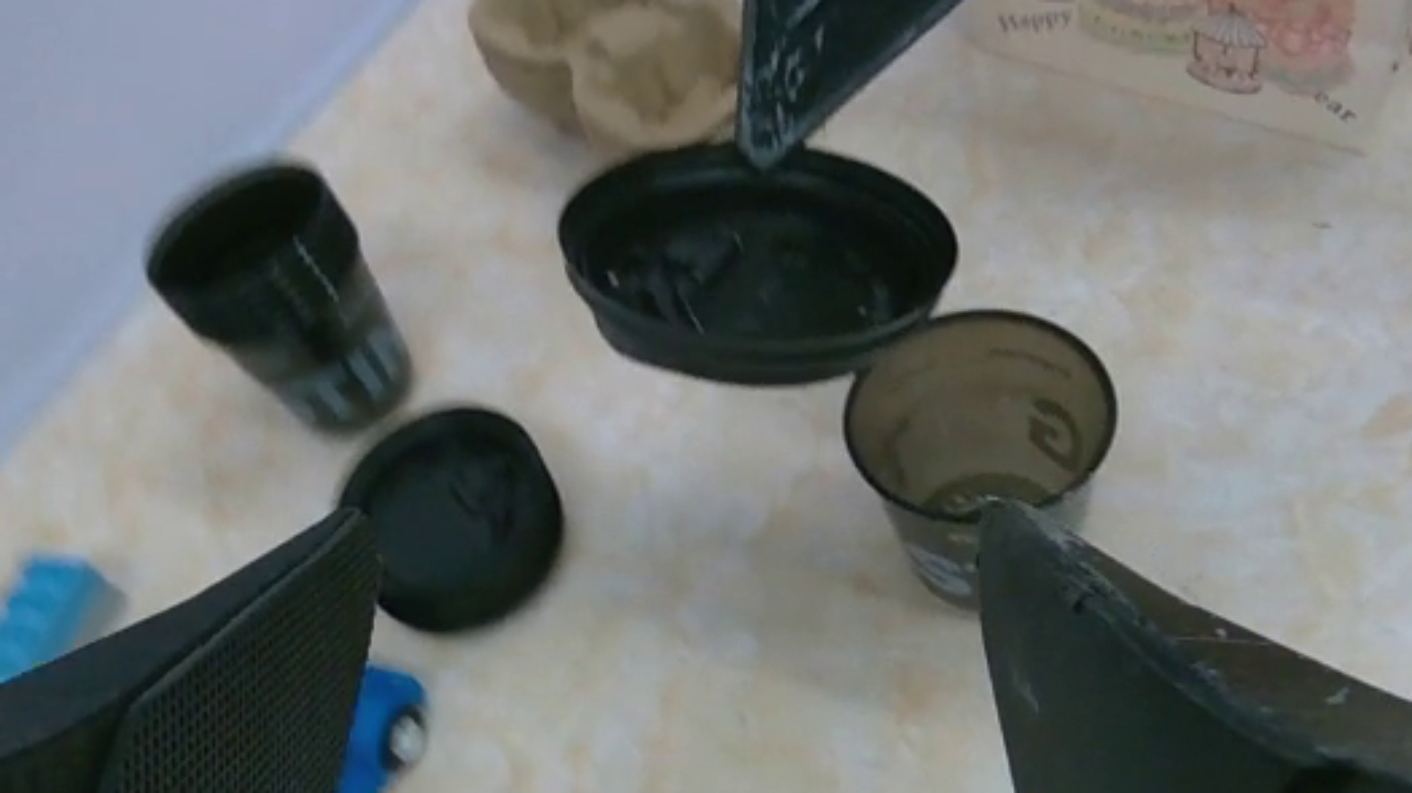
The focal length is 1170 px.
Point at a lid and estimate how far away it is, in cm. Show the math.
Pixel: (453, 490)
Endpoints: (418, 421), (496, 618)
Apparent span = √((496 - 418)² + (618 - 421)²) = 212 px
True span ≈ 9.0 cm
Distance from the camera = focal length · true span / apparent span = 1170 · 9.0 / 212 = 49.7 cm
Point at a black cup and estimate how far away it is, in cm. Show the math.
Pixel: (310, 321)
Endpoints: (232, 355), (359, 246)
Apparent span = √((359 - 232)² + (355 - 246)²) = 167 px
True span ≈ 7.3 cm
Distance from the camera = focal length · true span / apparent span = 1170 · 7.3 / 167 = 51.1 cm
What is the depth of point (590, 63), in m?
0.607
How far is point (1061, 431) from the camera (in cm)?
42.5
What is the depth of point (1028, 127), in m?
0.604
